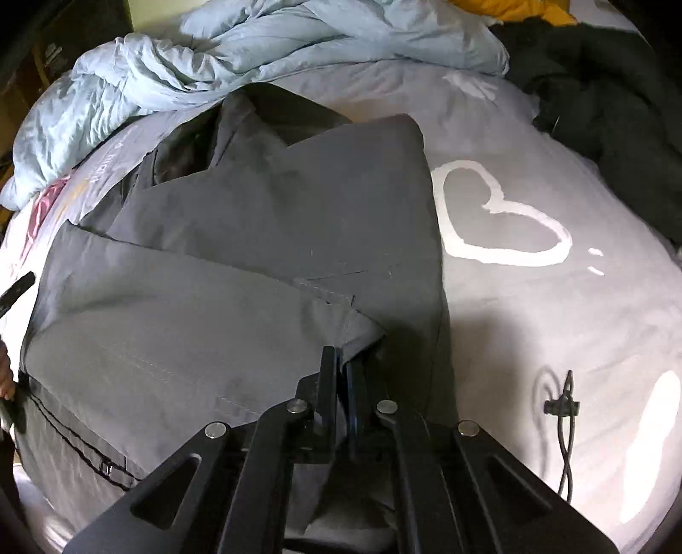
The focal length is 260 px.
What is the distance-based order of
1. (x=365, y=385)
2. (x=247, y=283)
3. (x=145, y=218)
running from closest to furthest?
(x=365, y=385)
(x=247, y=283)
(x=145, y=218)

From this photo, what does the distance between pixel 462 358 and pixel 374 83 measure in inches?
16.14

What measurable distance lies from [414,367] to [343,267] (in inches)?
2.57

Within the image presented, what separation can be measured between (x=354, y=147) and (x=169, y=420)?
213 mm

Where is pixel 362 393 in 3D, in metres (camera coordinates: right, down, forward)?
(0.007, 0.037, 0.086)

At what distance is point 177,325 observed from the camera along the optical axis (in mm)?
142

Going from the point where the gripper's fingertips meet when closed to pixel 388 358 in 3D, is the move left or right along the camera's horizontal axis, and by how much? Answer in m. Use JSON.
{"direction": "right", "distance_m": 0.022}

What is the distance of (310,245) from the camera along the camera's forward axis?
0.503 feet

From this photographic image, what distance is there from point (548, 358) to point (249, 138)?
272 millimetres

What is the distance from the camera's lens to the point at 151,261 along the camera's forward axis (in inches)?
6.50

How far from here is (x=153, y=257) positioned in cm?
16.6

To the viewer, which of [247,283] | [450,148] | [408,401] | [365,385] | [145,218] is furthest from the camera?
[450,148]

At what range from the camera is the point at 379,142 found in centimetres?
15.9

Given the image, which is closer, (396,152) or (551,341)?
(551,341)

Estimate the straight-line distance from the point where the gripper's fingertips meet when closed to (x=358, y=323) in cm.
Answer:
2.0

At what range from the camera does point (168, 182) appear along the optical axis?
0.179m

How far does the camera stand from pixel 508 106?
0.276 metres

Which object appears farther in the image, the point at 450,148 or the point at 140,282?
the point at 450,148

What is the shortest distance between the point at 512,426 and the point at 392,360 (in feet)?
0.270

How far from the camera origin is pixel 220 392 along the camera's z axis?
12.3 centimetres

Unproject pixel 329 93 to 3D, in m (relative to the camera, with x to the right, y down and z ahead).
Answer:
(-0.016, -0.287, 0.309)

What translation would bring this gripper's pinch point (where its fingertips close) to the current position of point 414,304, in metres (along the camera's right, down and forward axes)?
(0.037, -0.028, 0.001)

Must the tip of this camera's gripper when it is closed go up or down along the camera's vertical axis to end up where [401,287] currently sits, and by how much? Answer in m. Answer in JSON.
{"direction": "up", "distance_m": 0.037}

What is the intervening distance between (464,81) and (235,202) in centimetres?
45.2

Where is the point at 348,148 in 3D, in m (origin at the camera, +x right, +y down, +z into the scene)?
(0.006, -0.098, 0.165)

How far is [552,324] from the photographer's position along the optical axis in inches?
5.03

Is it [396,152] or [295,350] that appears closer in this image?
[295,350]
